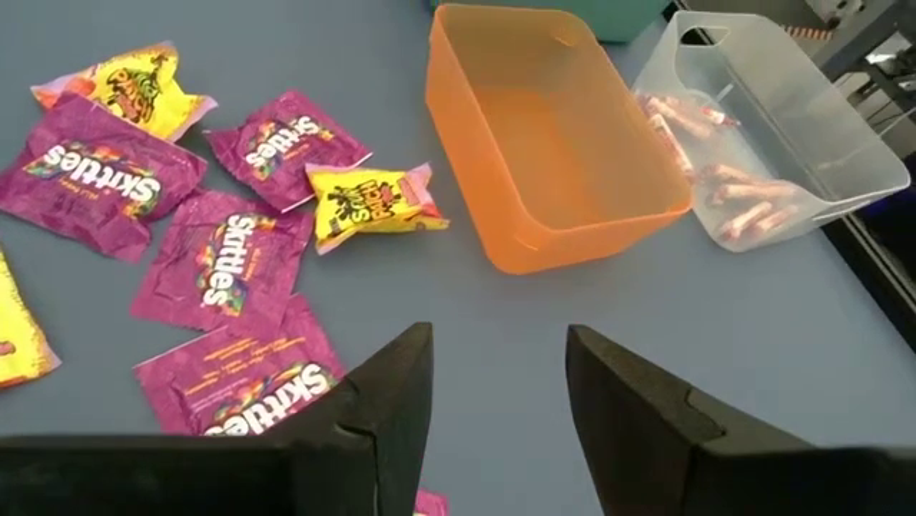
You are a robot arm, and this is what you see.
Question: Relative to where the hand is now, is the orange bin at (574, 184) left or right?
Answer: right

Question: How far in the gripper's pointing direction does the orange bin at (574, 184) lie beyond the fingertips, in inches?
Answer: 10.3 inches

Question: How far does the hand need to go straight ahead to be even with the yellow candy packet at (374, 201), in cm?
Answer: 16.9 centimetres

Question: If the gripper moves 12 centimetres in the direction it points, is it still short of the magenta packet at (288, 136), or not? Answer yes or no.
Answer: yes

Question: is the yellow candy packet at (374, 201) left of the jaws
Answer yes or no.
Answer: yes

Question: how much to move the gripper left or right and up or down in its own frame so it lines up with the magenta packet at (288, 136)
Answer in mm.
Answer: left 120 millimetres, then up 25 millimetres

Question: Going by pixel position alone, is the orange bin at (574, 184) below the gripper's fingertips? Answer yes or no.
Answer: no

